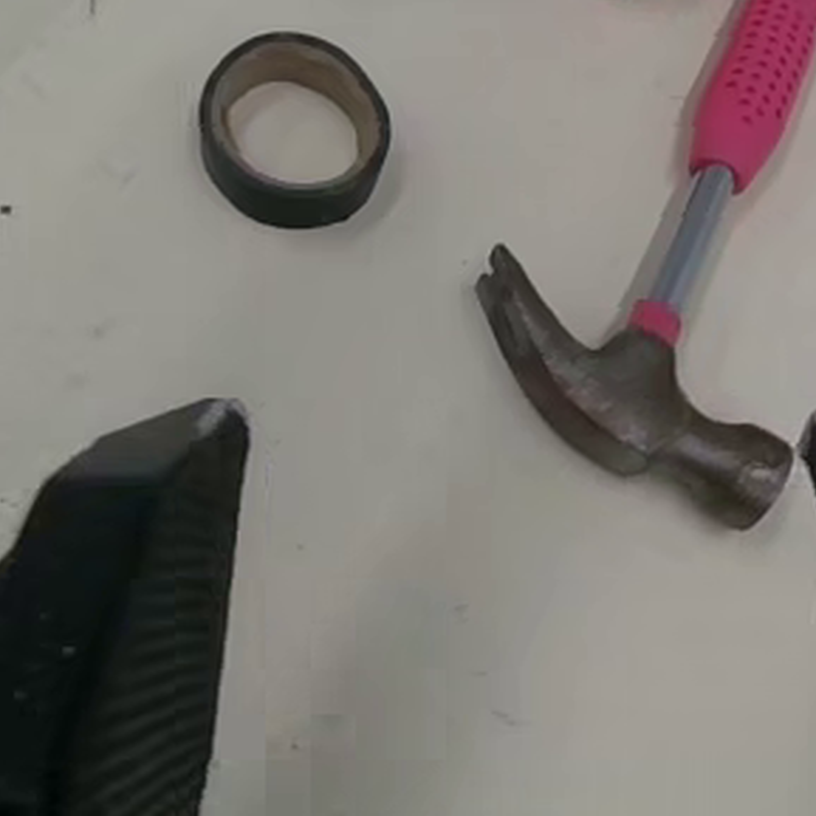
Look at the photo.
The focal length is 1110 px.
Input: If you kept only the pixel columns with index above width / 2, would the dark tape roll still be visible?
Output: No
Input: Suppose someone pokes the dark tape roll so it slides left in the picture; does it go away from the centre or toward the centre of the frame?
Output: Away from the centre
